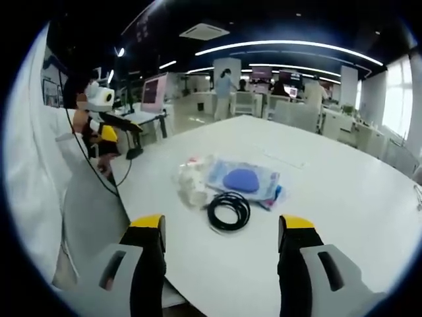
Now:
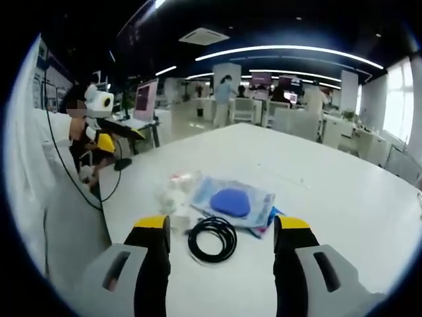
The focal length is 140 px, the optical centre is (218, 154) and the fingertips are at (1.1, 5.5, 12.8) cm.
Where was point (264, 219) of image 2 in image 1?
[272, 192]
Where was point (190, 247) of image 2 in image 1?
[209, 218]
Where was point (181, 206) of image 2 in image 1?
[199, 183]
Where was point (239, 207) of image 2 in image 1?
[249, 184]
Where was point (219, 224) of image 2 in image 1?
[234, 198]
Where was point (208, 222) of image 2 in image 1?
[223, 197]
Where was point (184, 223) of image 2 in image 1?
[203, 199]
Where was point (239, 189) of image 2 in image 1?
[247, 169]
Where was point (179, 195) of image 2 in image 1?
[197, 174]
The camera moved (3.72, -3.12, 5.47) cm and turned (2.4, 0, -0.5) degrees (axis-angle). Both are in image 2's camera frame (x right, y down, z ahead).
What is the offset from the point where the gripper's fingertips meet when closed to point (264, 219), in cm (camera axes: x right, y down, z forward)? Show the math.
In image 1: (272, 192)
Lens distortion: too large to triangulate
Estimated depth ≈ 28.1 cm
Right of the camera ≈ 10.6 cm
Down from the camera ≈ 14.8 cm
From the fingertips = (right, down, depth) - fingertips = (10.6, 14.8, 28.1) - (1.1, 5.5, 12.8) = (9.5, 9.3, 15.3) cm
Is that point where the fingertips would close? no
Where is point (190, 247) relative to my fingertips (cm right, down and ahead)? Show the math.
In image 1: (209, 218)
Lens distortion: too large to triangulate
Estimated depth ≈ 24.5 cm
Right of the camera ≈ -5.9 cm
Down from the camera ≈ 19.7 cm
From the fingertips = (right, down, depth) - fingertips = (-5.9, 19.7, 24.5) - (1.1, 5.5, 12.8) = (-7.0, 14.2, 11.7) cm
Is that point where the fingertips would close? no
